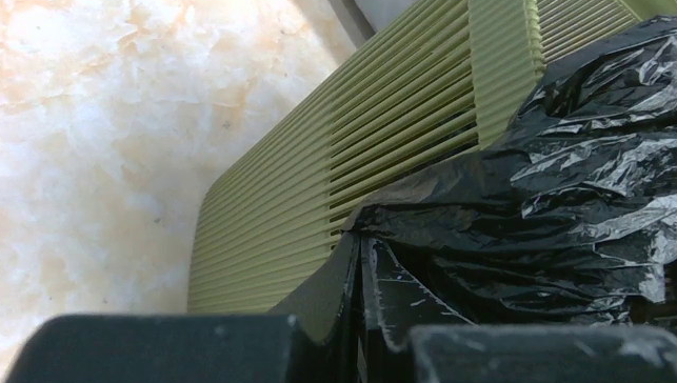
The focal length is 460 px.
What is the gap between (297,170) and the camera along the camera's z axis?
241mm

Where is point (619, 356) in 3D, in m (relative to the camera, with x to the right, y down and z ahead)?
(0.020, 0.012, 0.031)

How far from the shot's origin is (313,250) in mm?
210

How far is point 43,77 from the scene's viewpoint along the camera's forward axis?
0.318 meters

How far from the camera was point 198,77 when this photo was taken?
1.268 ft

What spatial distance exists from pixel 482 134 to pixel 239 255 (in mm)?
189

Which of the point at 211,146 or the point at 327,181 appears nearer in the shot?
the point at 327,181

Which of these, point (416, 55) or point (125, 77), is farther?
point (125, 77)

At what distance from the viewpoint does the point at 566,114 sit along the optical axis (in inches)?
4.50

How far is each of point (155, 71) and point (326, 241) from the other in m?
0.246

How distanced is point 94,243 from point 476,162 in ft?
0.921

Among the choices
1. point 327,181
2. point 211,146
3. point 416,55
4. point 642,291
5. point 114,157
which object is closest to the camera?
point 642,291

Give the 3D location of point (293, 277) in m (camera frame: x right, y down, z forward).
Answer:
(-0.022, 0.041, 0.222)

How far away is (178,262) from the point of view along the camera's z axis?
342 millimetres

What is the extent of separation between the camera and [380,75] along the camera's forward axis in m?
0.200

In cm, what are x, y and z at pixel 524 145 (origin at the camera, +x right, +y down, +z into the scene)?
(4.8, -1.2, 11.4)

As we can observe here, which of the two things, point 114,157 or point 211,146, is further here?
point 211,146

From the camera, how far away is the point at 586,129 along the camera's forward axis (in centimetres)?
11.0

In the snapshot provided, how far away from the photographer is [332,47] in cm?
48.8

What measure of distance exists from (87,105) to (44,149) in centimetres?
4.3

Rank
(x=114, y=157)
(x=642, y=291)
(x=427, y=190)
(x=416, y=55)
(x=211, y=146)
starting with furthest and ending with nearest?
(x=211, y=146), (x=114, y=157), (x=416, y=55), (x=427, y=190), (x=642, y=291)

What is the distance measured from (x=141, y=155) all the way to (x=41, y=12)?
12.0 cm

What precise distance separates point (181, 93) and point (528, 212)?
0.328m
